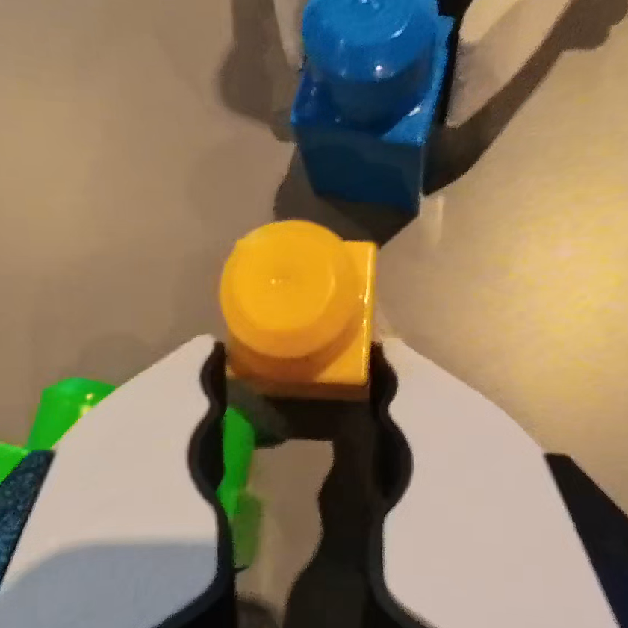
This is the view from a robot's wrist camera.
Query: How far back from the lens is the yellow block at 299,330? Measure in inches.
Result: Roughly 4.4 in.
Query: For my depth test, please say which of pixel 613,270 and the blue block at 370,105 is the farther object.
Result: Pixel 613,270.
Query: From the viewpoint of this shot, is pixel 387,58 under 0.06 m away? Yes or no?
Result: No.
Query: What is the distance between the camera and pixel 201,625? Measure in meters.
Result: Roughly 0.065 m.
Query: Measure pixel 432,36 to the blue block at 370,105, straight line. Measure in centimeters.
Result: Roughly 1.7 cm.
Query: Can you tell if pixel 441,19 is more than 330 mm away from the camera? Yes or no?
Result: No.
